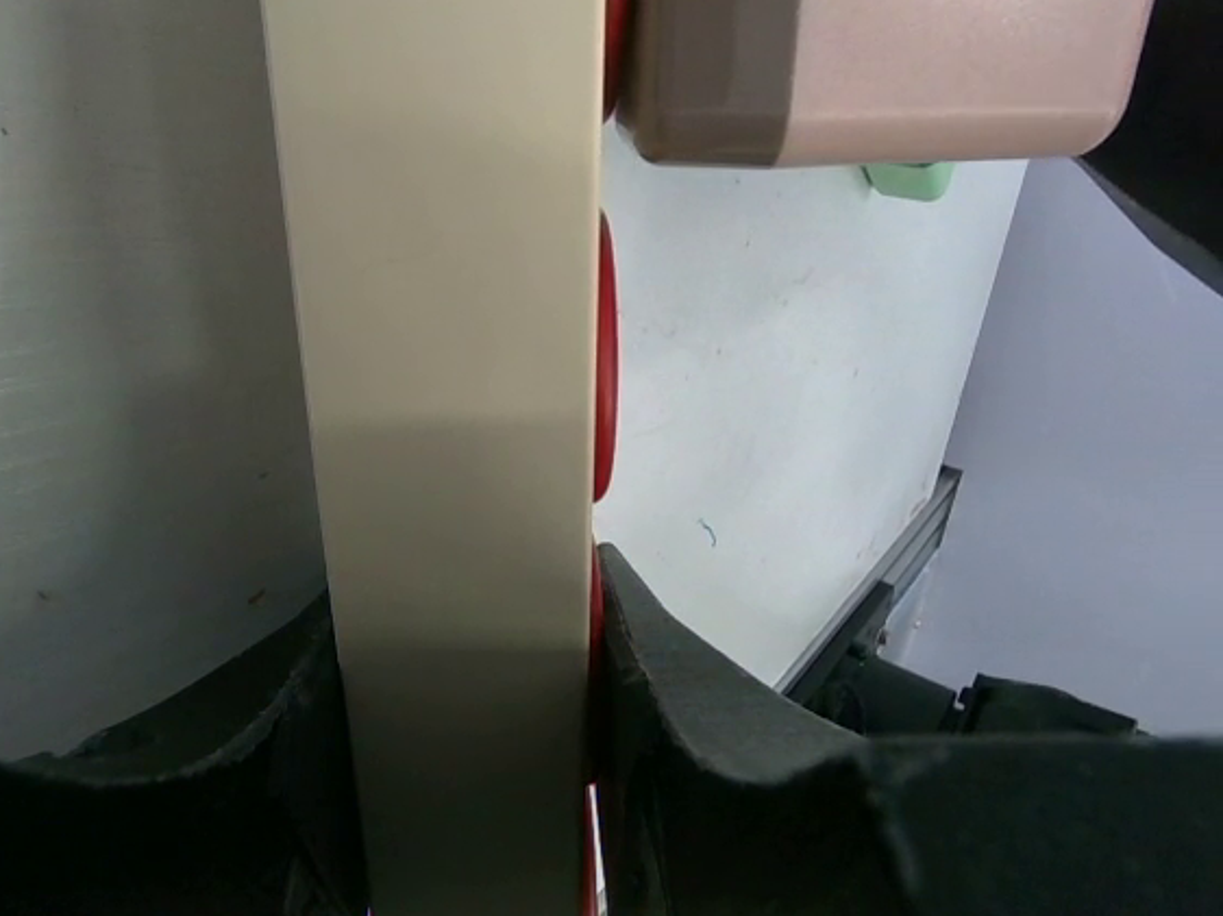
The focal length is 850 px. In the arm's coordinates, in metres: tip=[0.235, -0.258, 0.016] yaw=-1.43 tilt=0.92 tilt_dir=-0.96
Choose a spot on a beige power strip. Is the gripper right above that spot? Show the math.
Beige power strip: pixel (436, 14)
Going straight down, the gripper lands at: (431, 520)
Gap right in the image ≈ -0.037 m
Gap up in the image ≈ 0.087 m
Image right, in the arm's axes = (cos(yaw), sin(yaw)) = (cos(-1.43), sin(-1.43)) = (0.140, -0.990)
Image up, in the arm's axes = (-sin(yaw), cos(yaw)) = (0.990, 0.140)
Move = gap right × image right + gap up × image up = -0.037 × (0.140, -0.990) + 0.087 × (0.990, 0.140) = (0.081, 0.049) m
Target = tip + move = (0.235, -0.258) + (0.081, 0.049) = (0.316, -0.209) m
Length of the move = √(0.081² + 0.049²) = 0.095 m
Lined up (within 0.02 m)? 0.095 ≥ 0.02, so no
